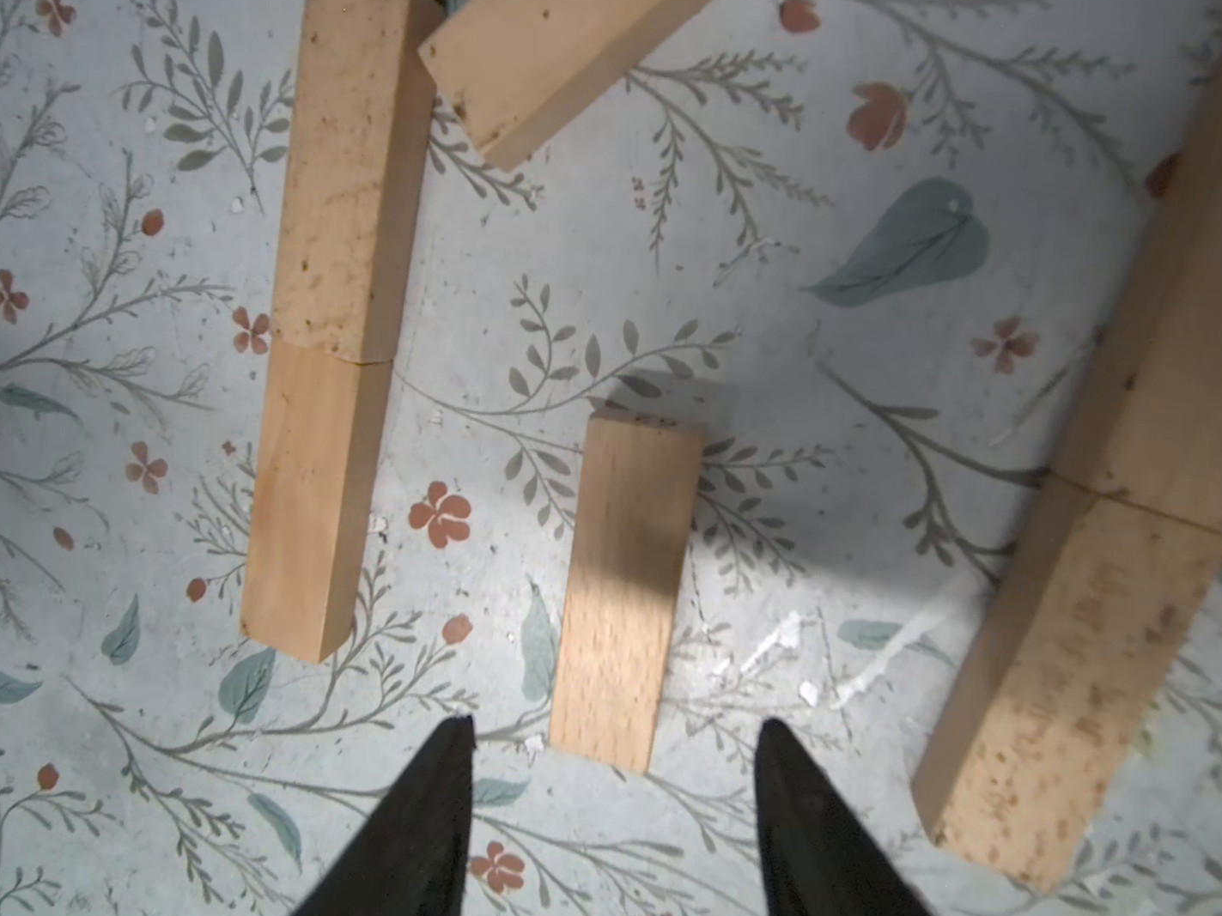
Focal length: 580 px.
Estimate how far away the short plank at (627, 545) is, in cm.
12.7
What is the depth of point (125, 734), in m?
0.187
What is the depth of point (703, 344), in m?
0.130
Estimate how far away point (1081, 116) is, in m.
0.108
